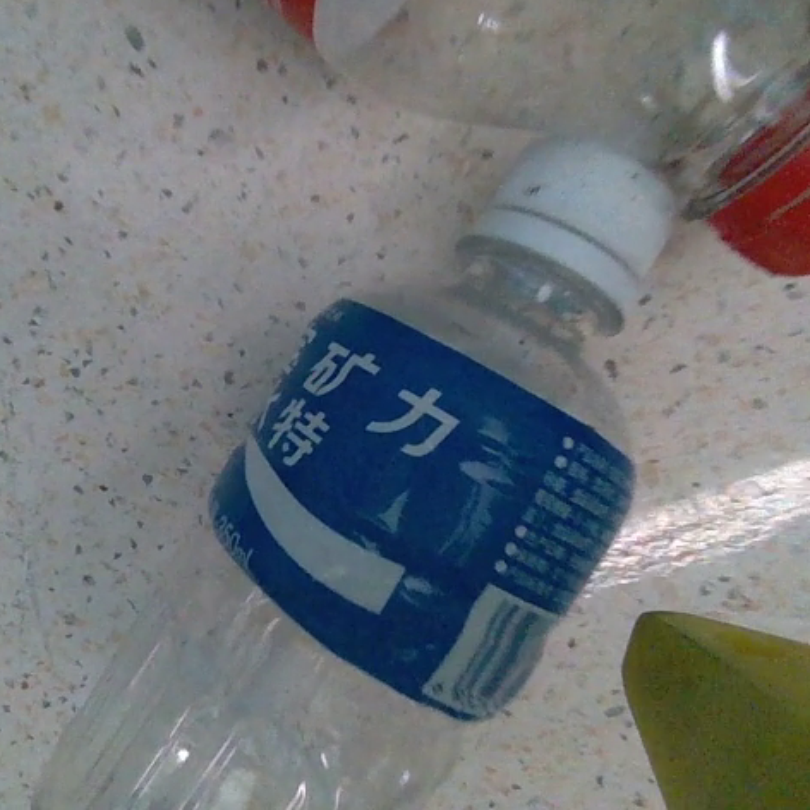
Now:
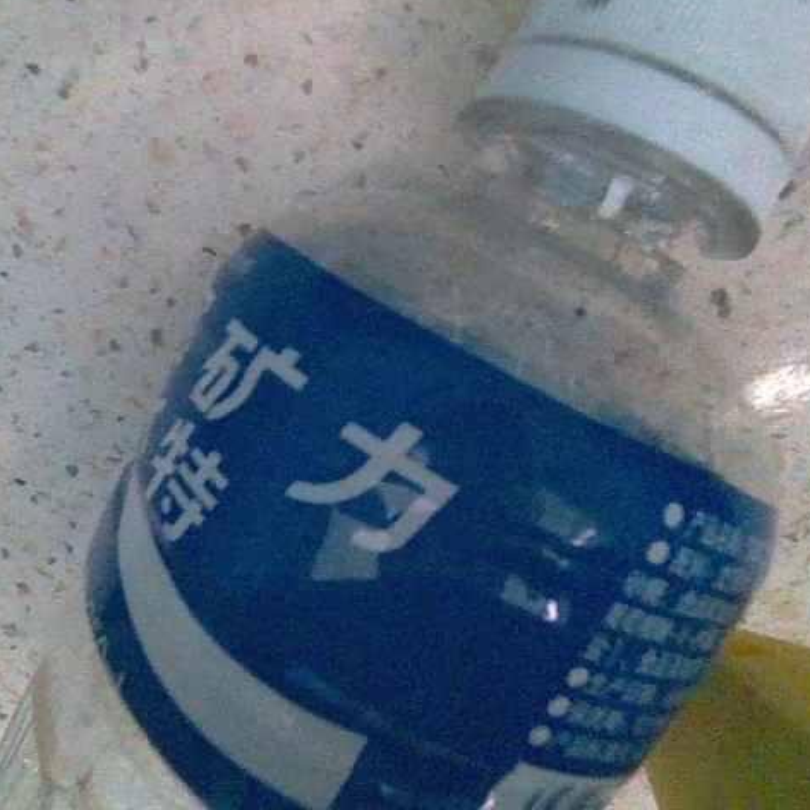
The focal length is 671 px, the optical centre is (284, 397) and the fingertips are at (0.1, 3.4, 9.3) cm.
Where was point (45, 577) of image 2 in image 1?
[109, 570]
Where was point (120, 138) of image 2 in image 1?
[221, 241]
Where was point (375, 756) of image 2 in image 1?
[408, 578]
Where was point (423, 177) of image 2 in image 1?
[422, 278]
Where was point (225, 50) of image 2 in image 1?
[299, 191]
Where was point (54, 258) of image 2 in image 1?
[160, 318]
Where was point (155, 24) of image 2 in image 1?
[254, 173]
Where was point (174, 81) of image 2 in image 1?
[262, 208]
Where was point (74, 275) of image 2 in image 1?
[174, 331]
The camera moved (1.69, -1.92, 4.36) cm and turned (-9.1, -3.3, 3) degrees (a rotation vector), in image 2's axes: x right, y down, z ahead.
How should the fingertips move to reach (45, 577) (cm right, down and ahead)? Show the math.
In image 1: (109, 570)
Lens distortion: small
Without the rotation = (109, 570) rotated by (9.1, 3.3, -3) degrees = (160, 466)
Parallax in x = 160 − 45 = 115 px
Pixels from centre = 160 − 284 = -124 px
Depth = (focal length × move right − pixels from centre × move ahead) / parallax = (671 × 1.69 − (-124) × 4.36) / 115 = (1133.99 − (-540.64)) / 115 = 1674.63 / 115 = 14.6 cm
Right of the camera = (x − centre x) × depth / focal length = (45 − 284) × 14.6 / 671 = -5.2 cm
Down from the camera = (y − centre y) × depth / focal length = (577 − 397) × 14.6 / 671 = 3.9 cm
Offset = (right, down, depth) − fingertips = (-5.2, 3.9, 14.6) − (0.1, 3.4, 9.3) = (-5.3, 0.5, 5.3) cm
Would the fingertips close on that exact spot? no
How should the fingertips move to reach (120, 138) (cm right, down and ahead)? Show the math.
In image 1: (221, 241)
Lens distortion: small
Without the rotation = (221, 241) rotated by (9.1, 3.3, -3) degrees = (246, 127)
Parallax in x = 246 − 120 = 126 px
Pixels from centre = 246 − 284 = -38 px
Depth = (focal length × move right − pixels from centre × move ahead) / parallax = (671 × 1.69 − (-38) × 4.36) / 126 = (1133.99 − (-165.68)) / 126 = 1299.67 / 126 = 10.3 cm
Right of the camera = (x − centre x) × depth / focal length = (120 − 284) × 10.3 / 671 = -2.5 cm
Down from the camera = (y − centre y) × depth / focal length = (138 − 397) × 10.3 / 671 = -4.0 cm
Offset = (right, down, depth) − fingertips = (-2.5, -4.0, 10.3) − (0.1, 3.4, 9.3) = (-2.6, -7.4, 1.0) cm
Would the fingertips close on that exact spot? no
